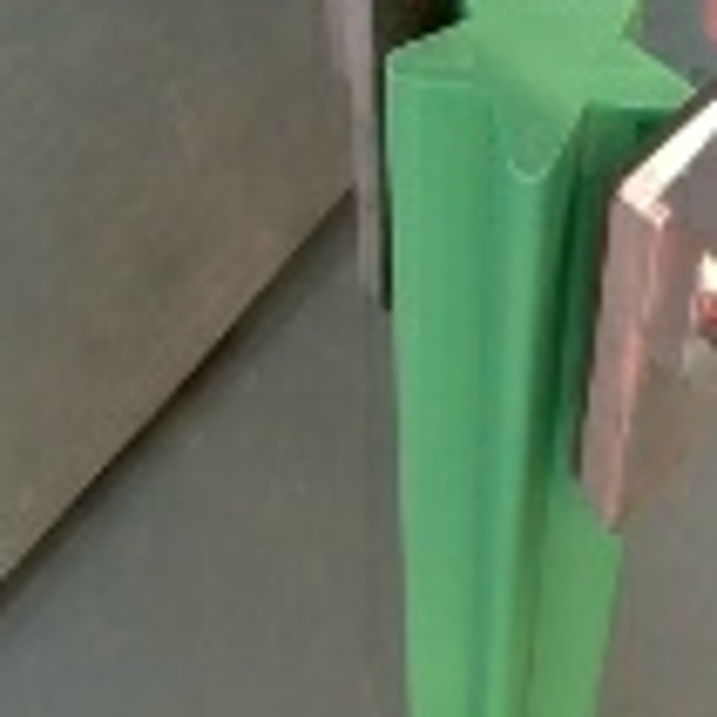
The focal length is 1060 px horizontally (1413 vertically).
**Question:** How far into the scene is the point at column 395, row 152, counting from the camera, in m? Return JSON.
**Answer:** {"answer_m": 0.136}

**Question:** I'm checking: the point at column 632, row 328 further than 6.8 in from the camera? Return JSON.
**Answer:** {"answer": false}

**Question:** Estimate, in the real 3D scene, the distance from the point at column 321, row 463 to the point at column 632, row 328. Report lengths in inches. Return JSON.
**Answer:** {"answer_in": 7.4}

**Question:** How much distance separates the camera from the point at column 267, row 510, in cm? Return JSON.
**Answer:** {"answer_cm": 28.8}

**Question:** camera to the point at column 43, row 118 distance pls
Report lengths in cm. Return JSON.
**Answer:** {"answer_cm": 29.7}

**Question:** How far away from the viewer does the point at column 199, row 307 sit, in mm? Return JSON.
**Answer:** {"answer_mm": 315}

